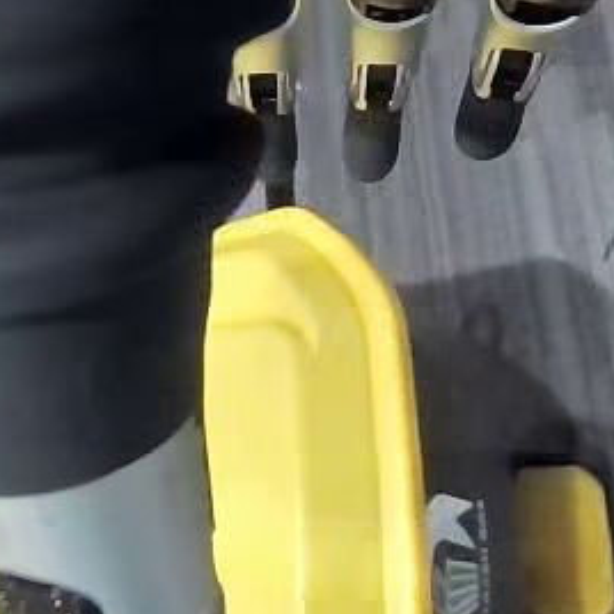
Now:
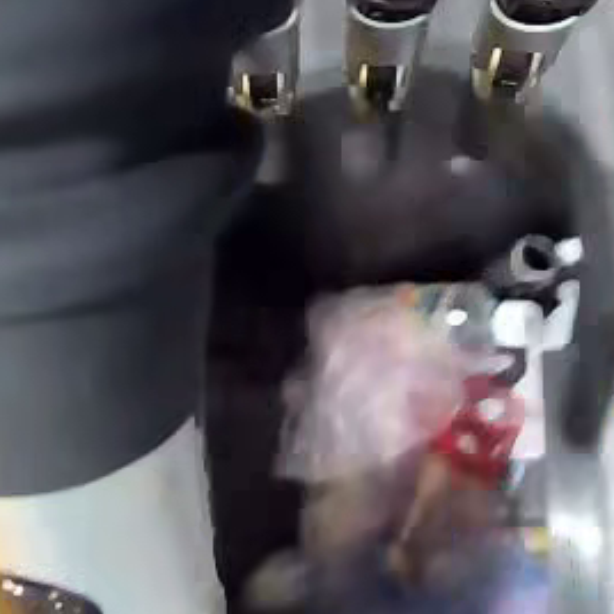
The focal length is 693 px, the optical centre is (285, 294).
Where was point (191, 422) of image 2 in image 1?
on the gripper
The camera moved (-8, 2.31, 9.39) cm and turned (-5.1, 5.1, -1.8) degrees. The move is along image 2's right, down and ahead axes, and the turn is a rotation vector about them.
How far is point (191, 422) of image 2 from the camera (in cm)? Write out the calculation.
In image 1: it moves with the camera, so can't triangulate
Depth by eye ≈ 6.2 cm
